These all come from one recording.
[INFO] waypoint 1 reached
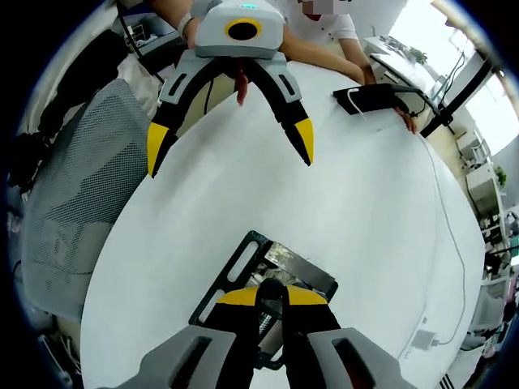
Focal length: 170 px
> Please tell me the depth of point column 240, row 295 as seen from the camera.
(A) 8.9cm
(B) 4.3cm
A
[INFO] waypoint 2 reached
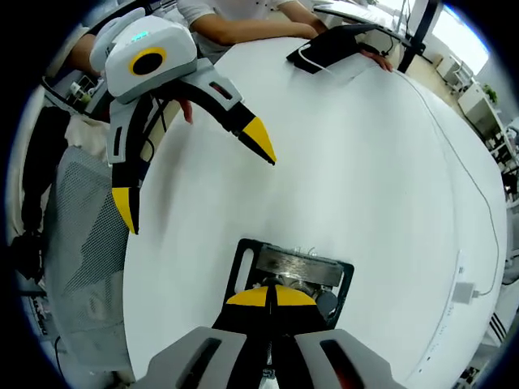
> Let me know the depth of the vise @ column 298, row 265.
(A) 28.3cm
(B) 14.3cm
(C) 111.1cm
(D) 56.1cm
B
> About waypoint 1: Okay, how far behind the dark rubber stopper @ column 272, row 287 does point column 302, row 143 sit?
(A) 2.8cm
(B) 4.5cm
B
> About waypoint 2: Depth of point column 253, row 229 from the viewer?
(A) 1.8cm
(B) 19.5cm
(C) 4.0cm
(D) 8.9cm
B
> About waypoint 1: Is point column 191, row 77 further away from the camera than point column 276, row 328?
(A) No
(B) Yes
A
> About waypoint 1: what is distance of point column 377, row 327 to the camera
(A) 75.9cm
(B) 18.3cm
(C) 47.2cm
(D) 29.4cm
B
